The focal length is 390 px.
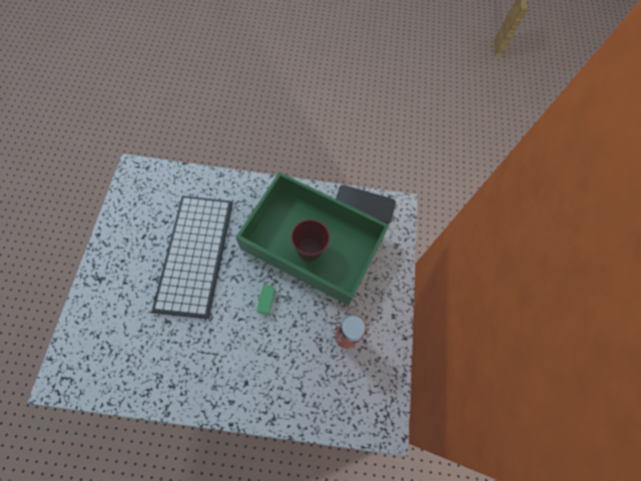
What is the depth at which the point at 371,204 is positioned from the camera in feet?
3.34

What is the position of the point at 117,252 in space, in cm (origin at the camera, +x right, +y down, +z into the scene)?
(-49.0, 2.8, 94.7)

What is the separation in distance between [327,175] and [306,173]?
0.315 feet

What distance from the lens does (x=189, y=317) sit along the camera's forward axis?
2.926 ft

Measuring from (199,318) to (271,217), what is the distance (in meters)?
0.30

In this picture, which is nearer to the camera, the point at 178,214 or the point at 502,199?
the point at 502,199

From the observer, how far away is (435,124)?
2.02m

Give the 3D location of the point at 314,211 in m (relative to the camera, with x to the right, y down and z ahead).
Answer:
(-0.014, -0.074, 1.010)

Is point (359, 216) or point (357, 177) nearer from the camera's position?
point (359, 216)

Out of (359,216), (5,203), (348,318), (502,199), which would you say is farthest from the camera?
(5,203)

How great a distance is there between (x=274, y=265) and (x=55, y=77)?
6.148 feet

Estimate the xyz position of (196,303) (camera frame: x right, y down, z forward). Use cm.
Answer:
(-28.2, 14.3, 89.3)

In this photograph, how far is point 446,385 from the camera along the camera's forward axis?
1041 millimetres

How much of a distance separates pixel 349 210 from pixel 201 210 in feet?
1.20

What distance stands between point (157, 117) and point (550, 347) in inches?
76.18

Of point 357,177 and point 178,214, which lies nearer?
point 178,214

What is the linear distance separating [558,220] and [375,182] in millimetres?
1257

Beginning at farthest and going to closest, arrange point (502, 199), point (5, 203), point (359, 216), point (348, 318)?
point (5, 203), point (359, 216), point (502, 199), point (348, 318)

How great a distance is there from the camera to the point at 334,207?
0.97 meters

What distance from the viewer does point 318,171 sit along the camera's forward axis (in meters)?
1.88

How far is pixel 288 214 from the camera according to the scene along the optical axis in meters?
1.00

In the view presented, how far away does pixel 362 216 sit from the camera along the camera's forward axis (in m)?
0.94

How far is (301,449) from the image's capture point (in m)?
1.43
